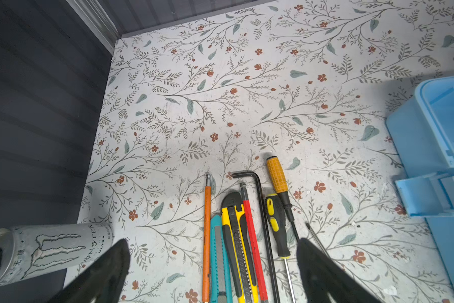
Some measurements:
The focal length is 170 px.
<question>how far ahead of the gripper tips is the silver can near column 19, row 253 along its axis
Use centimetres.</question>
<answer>Something like 6.1 centimetres.</answer>
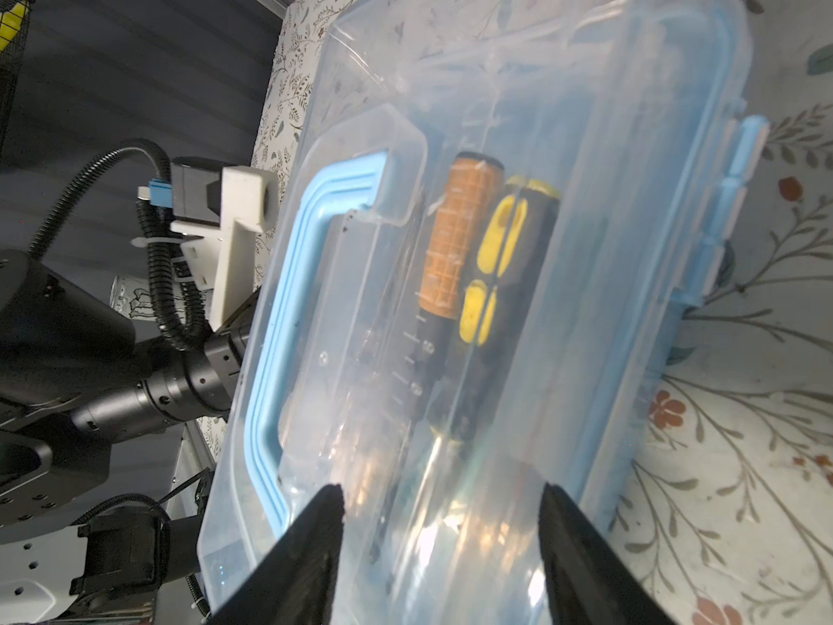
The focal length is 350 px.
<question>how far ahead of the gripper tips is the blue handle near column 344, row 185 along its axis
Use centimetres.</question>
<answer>Something like 9.1 centimetres.</answer>
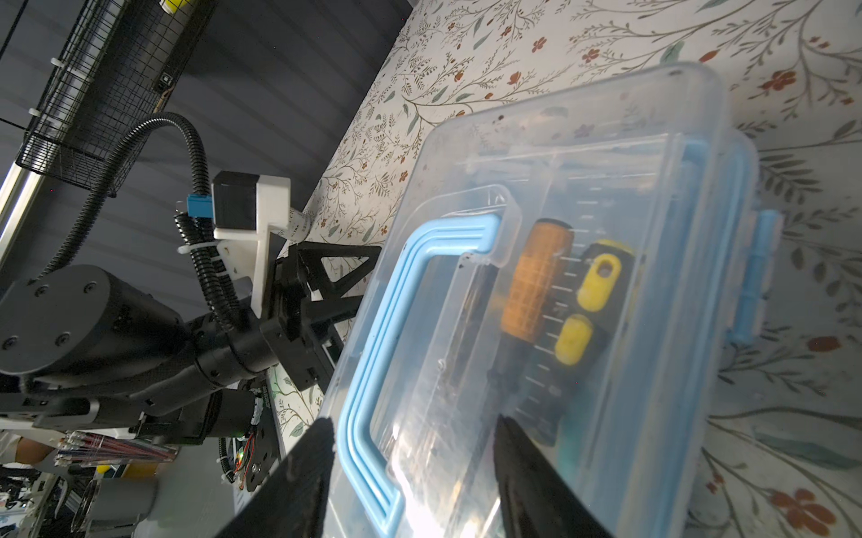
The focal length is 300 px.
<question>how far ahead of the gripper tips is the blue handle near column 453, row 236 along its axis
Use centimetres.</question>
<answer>Something like 7.1 centimetres.</answer>
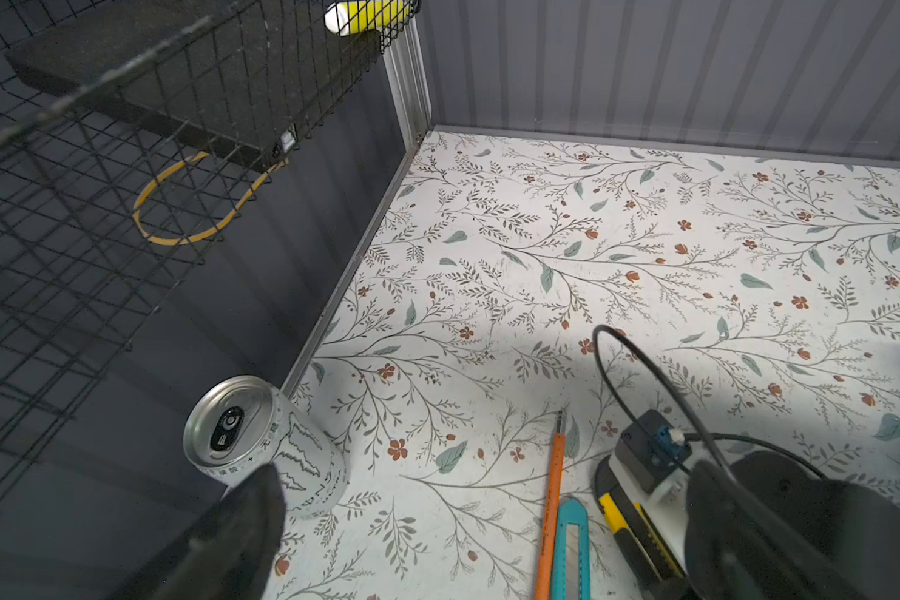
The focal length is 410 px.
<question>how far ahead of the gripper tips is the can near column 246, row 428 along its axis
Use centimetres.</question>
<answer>Something like 12.0 centimetres.</answer>
